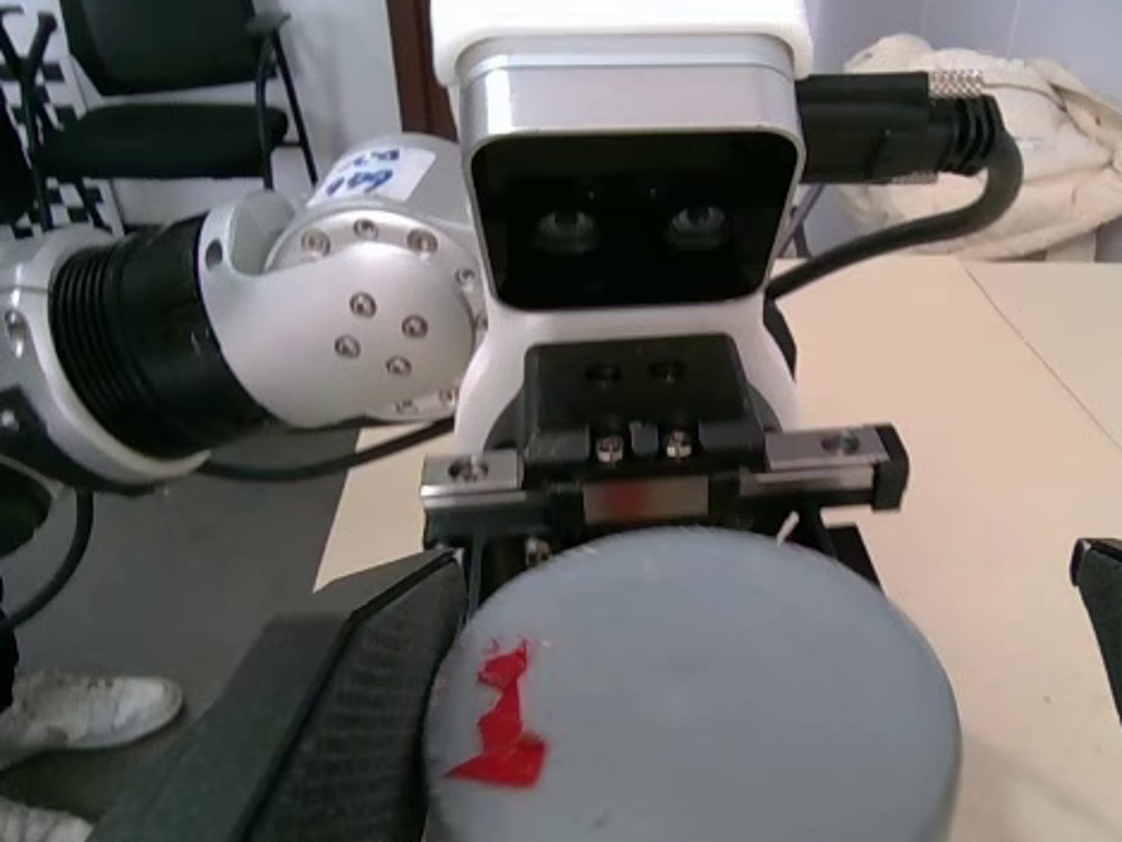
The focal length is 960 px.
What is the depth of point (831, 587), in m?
0.10
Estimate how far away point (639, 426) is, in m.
0.14
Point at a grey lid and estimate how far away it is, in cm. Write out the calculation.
Position in the image: (742, 711)
Edges: (427, 745), (958, 745)
Apparent size = 958 - 427 = 531 px
Real size ~ 4.7 cm
Distance from the camera = focal length * real size / apparent size = 960 * 4.7 / 531 = 8.5 cm
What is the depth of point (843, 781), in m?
0.08
